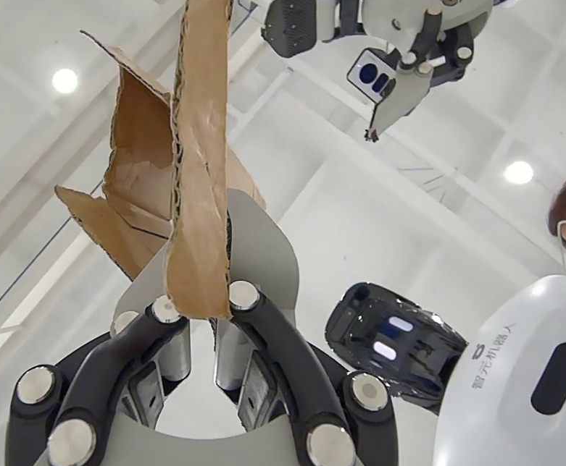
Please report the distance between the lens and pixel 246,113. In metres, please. ~3.74m
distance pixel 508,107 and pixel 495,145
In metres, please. ~0.48m
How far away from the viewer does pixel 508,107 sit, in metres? ~4.38m
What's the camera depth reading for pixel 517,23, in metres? ~4.39m
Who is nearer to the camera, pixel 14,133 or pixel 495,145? Pixel 14,133
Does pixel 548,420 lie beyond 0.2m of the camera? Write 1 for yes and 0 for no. 1
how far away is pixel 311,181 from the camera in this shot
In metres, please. ~3.90m
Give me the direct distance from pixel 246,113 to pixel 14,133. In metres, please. ~2.48m
